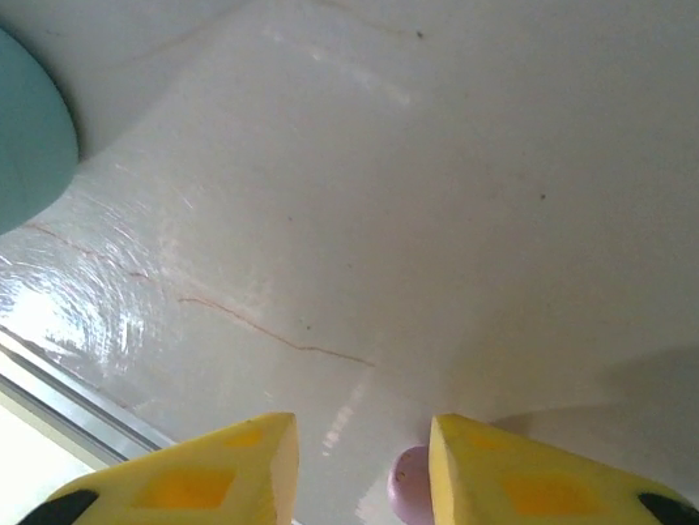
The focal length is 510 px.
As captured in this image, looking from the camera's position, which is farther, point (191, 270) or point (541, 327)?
point (191, 270)

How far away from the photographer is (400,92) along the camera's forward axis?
65 mm

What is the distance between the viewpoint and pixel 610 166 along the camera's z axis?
0.06 metres

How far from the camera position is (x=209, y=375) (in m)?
0.13

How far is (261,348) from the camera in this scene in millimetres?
113

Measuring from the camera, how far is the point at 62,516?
5.9 centimetres

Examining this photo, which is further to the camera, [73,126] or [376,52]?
[73,126]

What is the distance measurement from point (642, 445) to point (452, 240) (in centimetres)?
4.5

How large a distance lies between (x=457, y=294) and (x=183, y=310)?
0.221 feet

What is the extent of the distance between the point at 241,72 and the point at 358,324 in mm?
47

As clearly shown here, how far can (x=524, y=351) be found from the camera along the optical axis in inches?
3.16

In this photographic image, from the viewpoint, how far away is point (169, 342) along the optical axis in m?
0.13

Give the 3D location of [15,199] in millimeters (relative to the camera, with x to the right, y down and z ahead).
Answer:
(-58, -11, 88)

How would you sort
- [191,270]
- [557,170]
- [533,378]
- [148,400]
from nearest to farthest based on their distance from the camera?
[557,170], [533,378], [191,270], [148,400]

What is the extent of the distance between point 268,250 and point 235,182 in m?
0.01

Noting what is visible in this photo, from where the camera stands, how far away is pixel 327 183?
7.8 cm

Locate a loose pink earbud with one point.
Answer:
[409,489]

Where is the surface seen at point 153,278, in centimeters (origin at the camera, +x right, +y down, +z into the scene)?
(-4.4, 0.4, 11.6)
